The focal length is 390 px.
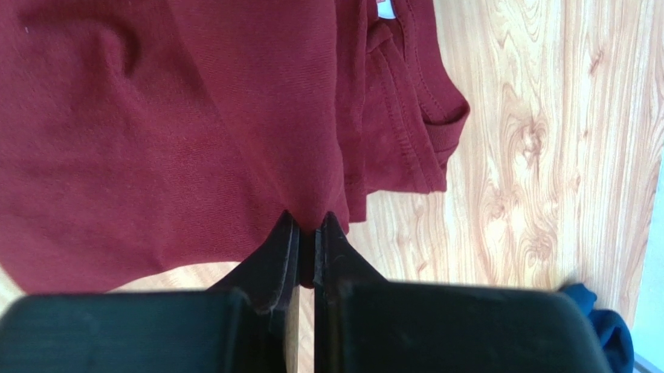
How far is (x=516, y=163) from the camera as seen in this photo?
30.2cm

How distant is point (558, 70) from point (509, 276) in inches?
7.20

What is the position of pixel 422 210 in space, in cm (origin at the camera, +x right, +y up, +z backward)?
(6.3, -1.7, -28.2)

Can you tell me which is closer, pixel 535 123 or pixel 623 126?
pixel 535 123

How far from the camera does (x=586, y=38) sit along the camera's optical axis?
0.276m

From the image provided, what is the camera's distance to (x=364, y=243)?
0.896ft

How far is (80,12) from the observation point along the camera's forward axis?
0.494 ft

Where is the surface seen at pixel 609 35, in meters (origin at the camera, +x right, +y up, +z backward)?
(0.196, 0.107, -0.284)

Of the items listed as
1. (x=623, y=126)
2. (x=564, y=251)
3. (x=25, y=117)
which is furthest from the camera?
(x=564, y=251)

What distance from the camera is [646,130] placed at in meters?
0.352

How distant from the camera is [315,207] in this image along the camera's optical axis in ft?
0.439

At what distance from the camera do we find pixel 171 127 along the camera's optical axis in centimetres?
17.9

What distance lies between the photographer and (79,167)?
0.173 meters

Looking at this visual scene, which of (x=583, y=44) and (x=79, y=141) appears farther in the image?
(x=583, y=44)

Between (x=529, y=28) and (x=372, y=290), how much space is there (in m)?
0.273

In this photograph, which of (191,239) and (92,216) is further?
(191,239)

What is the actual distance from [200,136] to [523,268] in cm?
31.4

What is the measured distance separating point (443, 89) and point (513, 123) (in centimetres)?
7.7

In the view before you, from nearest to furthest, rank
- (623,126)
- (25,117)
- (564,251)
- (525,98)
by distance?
1. (25,117)
2. (525,98)
3. (623,126)
4. (564,251)

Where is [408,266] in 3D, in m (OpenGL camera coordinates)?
(0.058, -0.060, -0.302)

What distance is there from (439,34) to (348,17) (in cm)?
6.4

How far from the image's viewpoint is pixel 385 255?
287mm

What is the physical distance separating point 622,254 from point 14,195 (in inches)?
20.66
